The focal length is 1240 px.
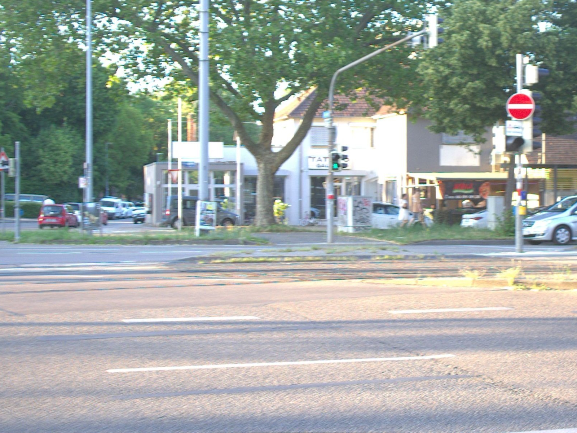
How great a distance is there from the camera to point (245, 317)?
38.4 ft

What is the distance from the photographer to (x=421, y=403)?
7.72 meters

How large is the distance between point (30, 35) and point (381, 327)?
43536 mm

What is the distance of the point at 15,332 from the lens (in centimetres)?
1066

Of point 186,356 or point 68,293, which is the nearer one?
point 186,356

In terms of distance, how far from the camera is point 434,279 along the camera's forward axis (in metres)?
16.2

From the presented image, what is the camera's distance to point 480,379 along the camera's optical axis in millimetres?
8643

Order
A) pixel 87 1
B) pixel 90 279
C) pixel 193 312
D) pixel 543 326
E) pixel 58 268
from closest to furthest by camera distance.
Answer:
pixel 543 326 → pixel 193 312 → pixel 90 279 → pixel 58 268 → pixel 87 1

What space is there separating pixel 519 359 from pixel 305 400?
2406mm

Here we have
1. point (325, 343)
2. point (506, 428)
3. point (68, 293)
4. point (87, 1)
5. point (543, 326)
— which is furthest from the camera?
point (87, 1)

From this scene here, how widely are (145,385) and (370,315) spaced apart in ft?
14.6

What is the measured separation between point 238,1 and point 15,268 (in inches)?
1227

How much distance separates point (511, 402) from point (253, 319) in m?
4.26

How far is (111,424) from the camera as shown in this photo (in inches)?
271

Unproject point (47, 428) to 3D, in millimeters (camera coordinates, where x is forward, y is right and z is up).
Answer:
(6764, -1318, -1150)

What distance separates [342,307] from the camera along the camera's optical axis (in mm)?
12920

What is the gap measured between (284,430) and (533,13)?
113 ft

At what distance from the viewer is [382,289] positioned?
14.7m

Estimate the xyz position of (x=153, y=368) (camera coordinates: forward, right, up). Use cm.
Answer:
(887, -97, -108)

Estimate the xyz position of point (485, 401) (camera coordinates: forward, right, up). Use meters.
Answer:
(7.79, 1.24, -1.16)

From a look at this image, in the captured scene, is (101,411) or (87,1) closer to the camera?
(101,411)

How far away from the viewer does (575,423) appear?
7234 millimetres

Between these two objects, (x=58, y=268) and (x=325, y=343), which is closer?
(x=325, y=343)
